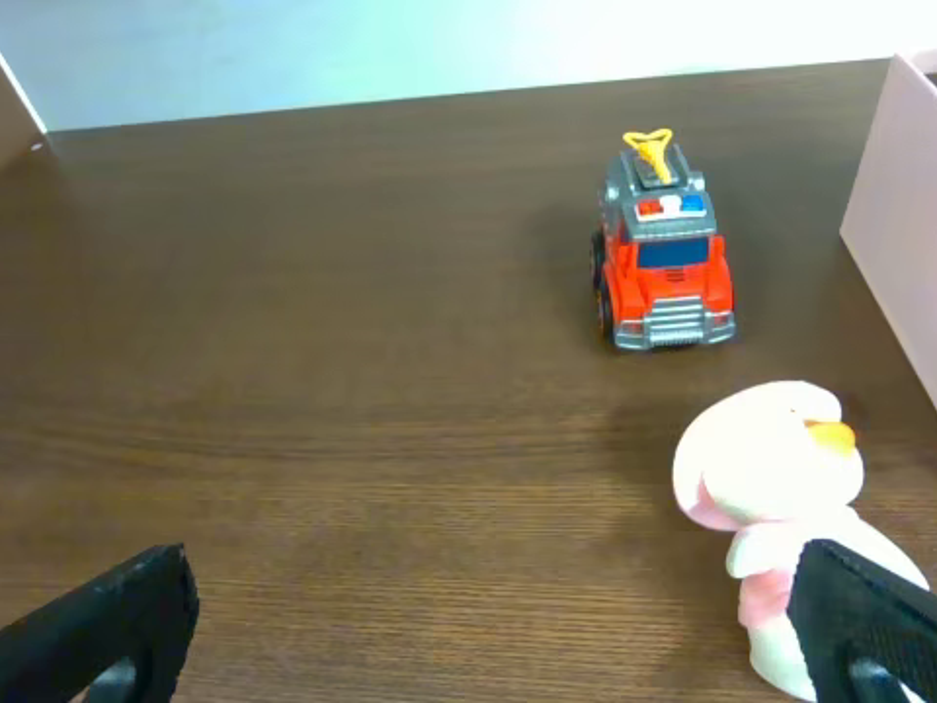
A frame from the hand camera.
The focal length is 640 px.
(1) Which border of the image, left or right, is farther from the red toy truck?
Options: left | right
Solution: left
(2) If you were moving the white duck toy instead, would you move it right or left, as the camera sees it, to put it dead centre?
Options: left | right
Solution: left
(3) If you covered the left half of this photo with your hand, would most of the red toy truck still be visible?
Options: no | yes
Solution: yes
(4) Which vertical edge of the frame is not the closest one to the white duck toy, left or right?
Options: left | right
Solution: left
